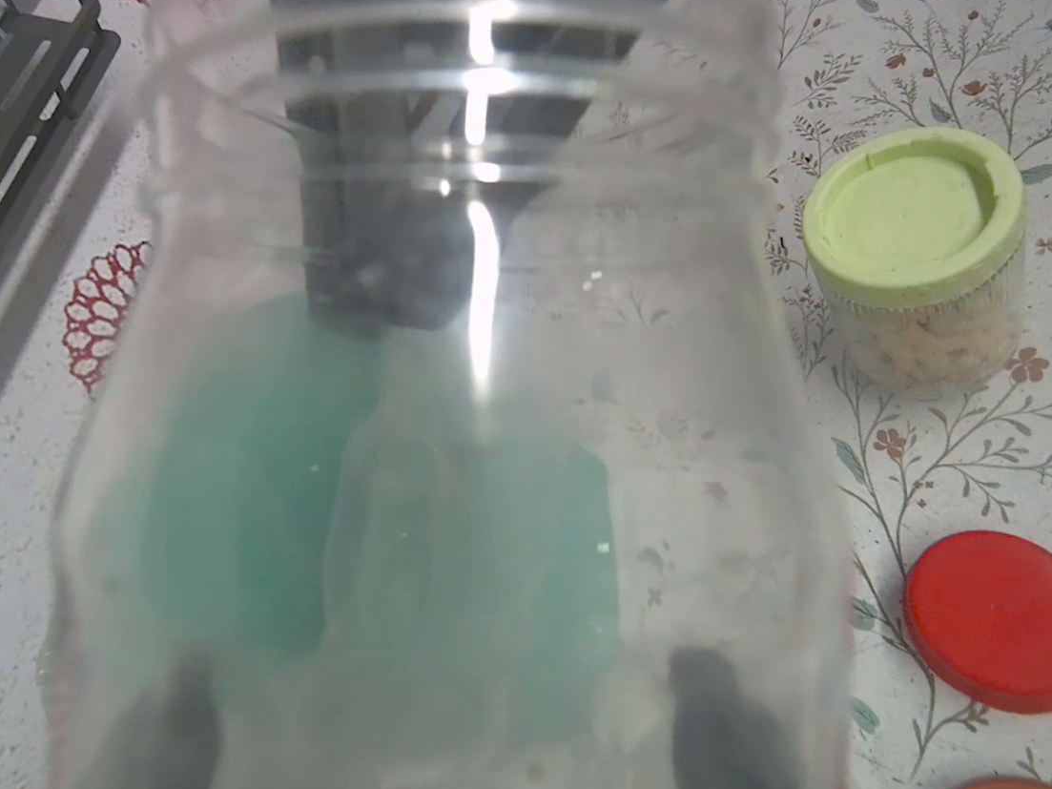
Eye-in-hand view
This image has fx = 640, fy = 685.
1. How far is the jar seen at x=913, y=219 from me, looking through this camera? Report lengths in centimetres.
28.9 centimetres
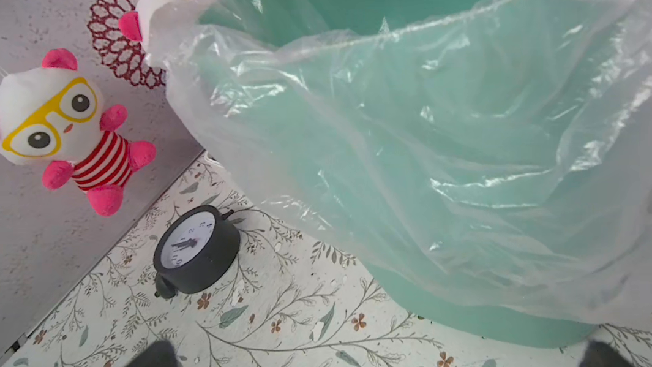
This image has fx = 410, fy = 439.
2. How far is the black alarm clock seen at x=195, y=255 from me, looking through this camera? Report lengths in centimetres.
44.5 centimetres
